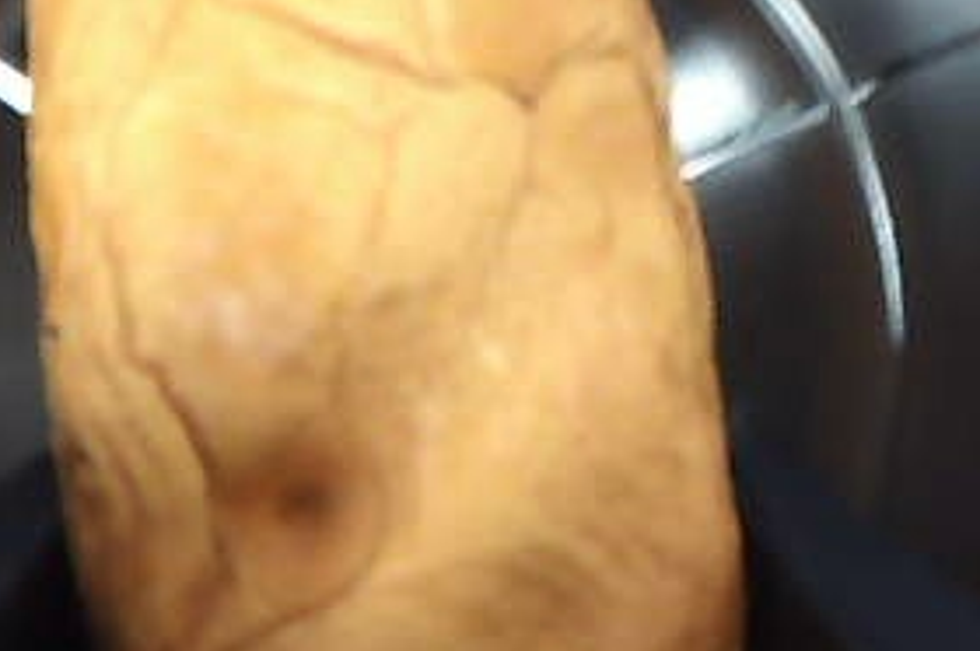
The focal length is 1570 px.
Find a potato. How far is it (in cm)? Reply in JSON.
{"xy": [383, 383], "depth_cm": 9.7}
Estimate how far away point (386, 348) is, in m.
0.098
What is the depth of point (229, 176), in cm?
9.9
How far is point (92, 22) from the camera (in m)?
0.104
